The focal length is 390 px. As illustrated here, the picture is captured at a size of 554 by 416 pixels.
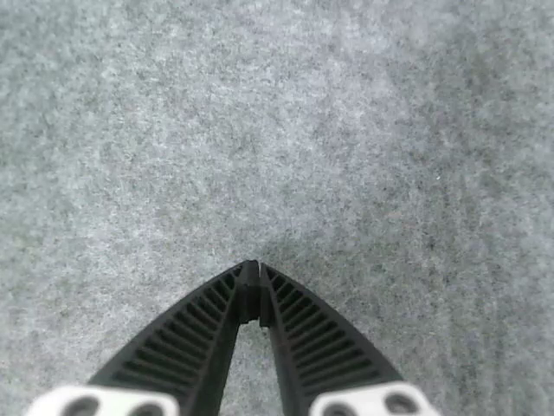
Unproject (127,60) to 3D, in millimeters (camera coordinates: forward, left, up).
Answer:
(150, 60, 57)

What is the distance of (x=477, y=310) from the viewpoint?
0.137 m

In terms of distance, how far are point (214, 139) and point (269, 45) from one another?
0.042 meters

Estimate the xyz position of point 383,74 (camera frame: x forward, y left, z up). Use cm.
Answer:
(14.7, -3.7, 5.0)

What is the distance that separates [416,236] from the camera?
5.53 inches

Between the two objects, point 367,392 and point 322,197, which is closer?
point 367,392

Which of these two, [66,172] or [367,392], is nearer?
[367,392]

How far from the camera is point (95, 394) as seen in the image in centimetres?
6.8

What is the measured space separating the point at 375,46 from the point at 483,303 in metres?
0.102

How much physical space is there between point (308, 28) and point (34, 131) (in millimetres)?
111

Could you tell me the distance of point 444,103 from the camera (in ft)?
0.477

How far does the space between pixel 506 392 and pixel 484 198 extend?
0.067 m

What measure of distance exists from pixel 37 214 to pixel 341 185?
0.112 meters

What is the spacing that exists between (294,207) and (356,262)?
3.0cm

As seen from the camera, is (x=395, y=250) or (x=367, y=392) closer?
(x=367, y=392)

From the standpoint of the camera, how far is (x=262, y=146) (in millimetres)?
145

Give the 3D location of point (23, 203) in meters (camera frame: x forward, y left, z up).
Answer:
(0.145, 0.097, 0.002)

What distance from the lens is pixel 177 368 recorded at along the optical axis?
82 millimetres

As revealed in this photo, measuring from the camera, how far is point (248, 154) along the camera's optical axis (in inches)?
5.72

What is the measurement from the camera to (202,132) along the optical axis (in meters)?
0.147

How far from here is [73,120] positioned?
0.148 metres
